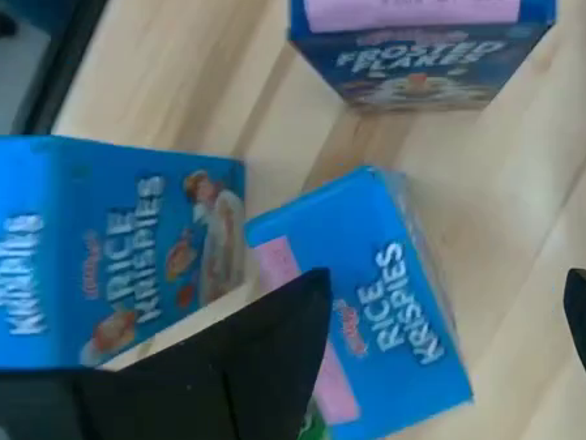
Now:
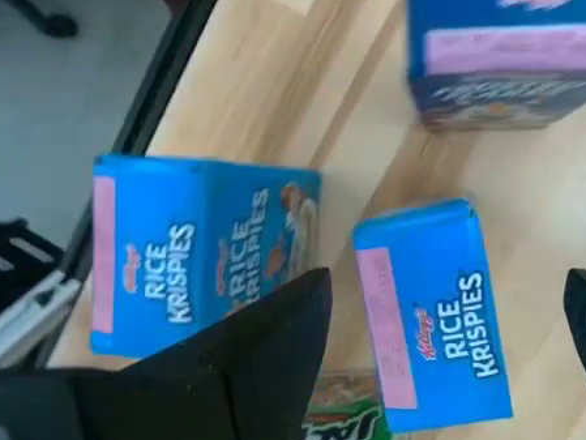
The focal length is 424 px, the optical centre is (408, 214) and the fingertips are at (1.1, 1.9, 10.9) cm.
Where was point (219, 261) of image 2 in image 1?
[88, 259]
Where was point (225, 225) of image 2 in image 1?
[93, 216]
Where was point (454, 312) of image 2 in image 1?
[378, 294]
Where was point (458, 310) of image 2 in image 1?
[382, 291]
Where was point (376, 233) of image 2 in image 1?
[277, 219]
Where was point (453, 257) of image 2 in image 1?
[365, 231]
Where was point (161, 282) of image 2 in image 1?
out of view
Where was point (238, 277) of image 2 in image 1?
[120, 278]
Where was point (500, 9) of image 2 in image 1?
out of view
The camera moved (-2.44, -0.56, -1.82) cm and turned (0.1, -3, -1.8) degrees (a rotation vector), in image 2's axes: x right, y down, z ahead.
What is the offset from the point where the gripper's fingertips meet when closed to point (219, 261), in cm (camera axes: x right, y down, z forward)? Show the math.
Match in image 1: (88, 259)
Lens distortion: small
With the camera's turn undone = (88, 259) rotated by (-0.1, 3, 1.8) degrees = (120, 249)
Parallax in x = 120 - 219 = -99 px
Pixels from centre = 120 - 408 = -288 px
Depth = (focal length * move right - pixels from centre * move ahead) / parallax = (424 * (-2.44) - (-288) * (-1.82)) / (-99) = (-1034.56 - 524.16) / (-99) = -1558.72 / (-99) = 15.7 cm
Right of the camera = (x - centre x) * depth / focal length = (219 - 408) * 15.7 / 424 = -7.0 cm
Down from the camera = (y - centre y) * depth / focal length = (261 - 214) * 15.7 / 424 = 1.7 cm
Offset = (right, down, depth) - fingertips = (-7.0, 1.7, 15.7) - (1.1, 1.9, 10.9) = (-8.1, -0.2, 4.8) cm
Would closing now pinch that exact spot? no
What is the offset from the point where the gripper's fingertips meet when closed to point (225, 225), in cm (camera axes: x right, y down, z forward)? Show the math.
Match in image 1: (93, 216)
Lens distortion: small
With the camera's turn undone = (93, 216) rotated by (-0.1, 3, 1.8) degrees = (126, 207)
Parallax in x = 126 - 225 = -99 px
Pixels from centre = 126 - 408 = -282 px
Depth = (focal length * move right - pixels from centre * move ahead) / parallax = (424 * (-2.44) - (-282) * (-1.82)) / (-99) = (-1034.56 - 513.24) / (-99) = -1547.8 / (-99) = 15.6 cm
Right of the camera = (x - centre x) * depth / focal length = (225 - 408) * 15.6 / 424 = -6.7 cm
Down from the camera = (y - centre y) * depth / focal length = (225 - 214) * 15.6 / 424 = 0.4 cm
Offset = (right, down, depth) - fingertips = (-6.7, 0.4, 15.6) - (1.1, 1.9, 10.9) = (-7.8, -1.5, 4.7) cm
Would closing now pinch that exact spot? no
